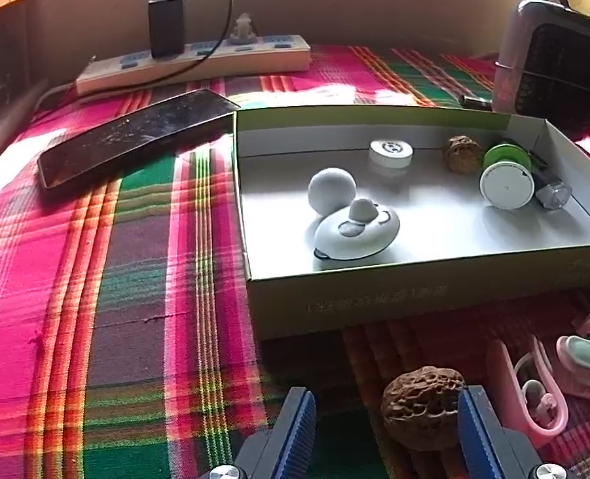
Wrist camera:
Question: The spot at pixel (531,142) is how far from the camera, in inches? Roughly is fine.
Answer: 11 in

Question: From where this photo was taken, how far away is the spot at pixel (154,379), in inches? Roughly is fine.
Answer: 6 in

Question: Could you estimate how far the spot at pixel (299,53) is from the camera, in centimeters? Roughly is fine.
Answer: 40 cm

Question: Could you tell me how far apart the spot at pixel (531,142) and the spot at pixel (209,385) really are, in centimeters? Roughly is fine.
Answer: 30 cm

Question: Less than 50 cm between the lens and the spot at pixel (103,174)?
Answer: yes

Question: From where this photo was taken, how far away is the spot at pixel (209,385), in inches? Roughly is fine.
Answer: 6 in

